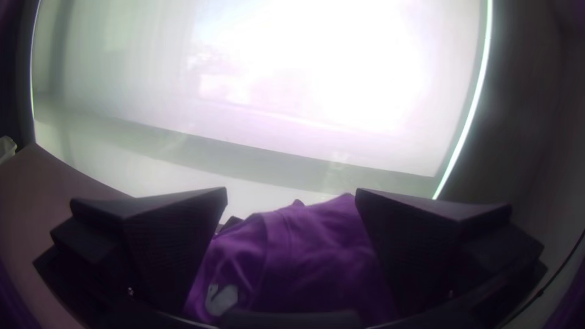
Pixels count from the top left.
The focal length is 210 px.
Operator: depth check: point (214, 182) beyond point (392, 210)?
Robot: Yes.
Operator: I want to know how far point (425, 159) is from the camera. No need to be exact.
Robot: Approx. 50 centimetres.
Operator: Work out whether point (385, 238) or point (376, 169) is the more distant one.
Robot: Point (376, 169).
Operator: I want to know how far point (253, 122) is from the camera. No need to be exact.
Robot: Approx. 46 centimetres.
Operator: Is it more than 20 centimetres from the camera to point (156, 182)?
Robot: Yes.
